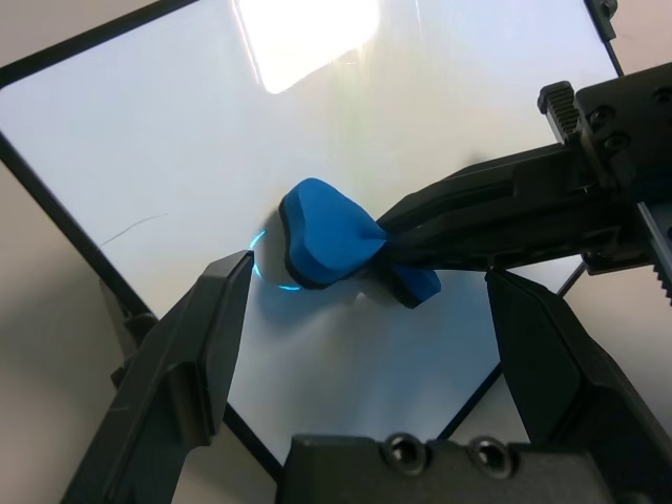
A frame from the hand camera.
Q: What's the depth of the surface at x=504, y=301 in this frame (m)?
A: Roughly 0.112 m.
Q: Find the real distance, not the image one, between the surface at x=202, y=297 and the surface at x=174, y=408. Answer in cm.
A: Straight line: 2.5 cm.
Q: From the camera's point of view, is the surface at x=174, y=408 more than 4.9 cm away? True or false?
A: True.
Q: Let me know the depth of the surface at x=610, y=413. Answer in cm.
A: Looks like 7.8 cm.
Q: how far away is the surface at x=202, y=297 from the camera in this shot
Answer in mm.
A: About 94 mm.
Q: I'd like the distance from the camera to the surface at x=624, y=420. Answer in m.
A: About 0.074 m.
